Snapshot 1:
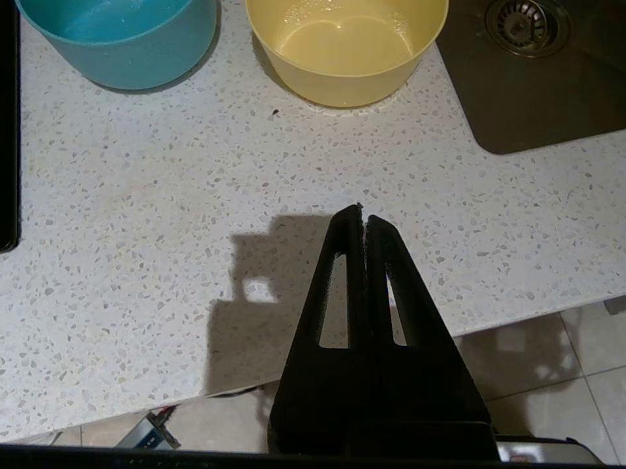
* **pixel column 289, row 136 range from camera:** 30.6 centimeters
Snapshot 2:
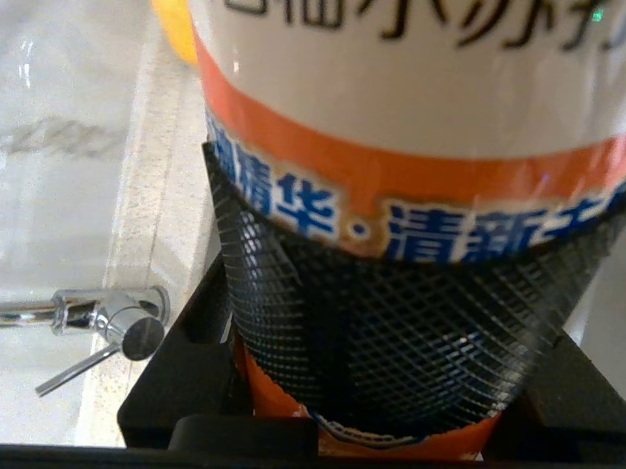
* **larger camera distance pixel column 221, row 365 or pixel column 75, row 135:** Pixel column 75, row 135
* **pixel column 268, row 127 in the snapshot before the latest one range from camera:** 30.8 centimeters
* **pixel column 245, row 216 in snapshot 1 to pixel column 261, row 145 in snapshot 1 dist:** 5.5 centimeters
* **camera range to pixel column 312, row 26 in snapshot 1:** 32.5 centimeters
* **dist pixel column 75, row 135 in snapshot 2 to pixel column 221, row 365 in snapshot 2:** 45.0 centimeters
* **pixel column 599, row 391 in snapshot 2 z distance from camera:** 7.9 centimeters
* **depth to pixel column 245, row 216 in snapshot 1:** 28.9 centimeters
